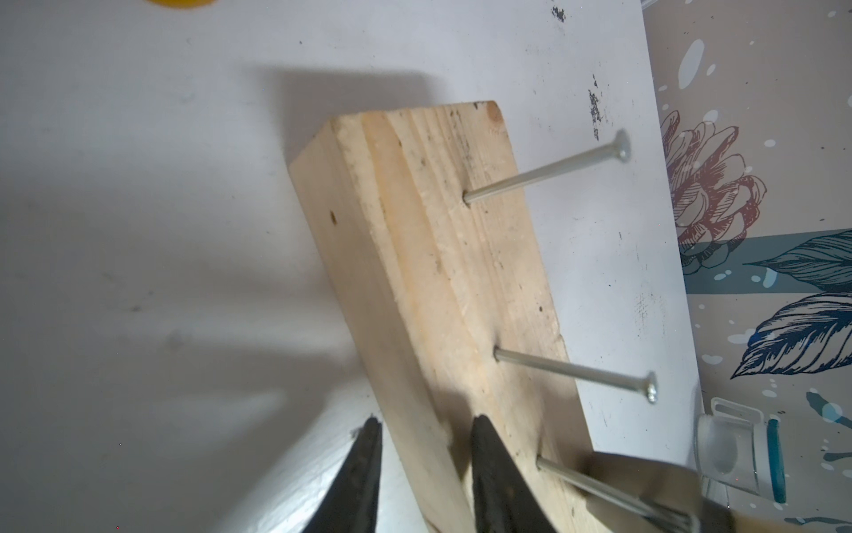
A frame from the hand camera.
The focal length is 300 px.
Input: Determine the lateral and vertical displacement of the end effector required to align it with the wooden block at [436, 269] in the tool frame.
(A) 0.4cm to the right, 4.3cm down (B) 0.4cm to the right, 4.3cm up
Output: B
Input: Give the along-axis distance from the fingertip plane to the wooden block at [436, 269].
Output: 2.1cm
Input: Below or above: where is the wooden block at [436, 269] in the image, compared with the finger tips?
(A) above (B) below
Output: A
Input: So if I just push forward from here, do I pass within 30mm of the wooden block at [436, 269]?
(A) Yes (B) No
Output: B
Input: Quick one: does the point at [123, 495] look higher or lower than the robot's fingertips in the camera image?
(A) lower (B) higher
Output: A
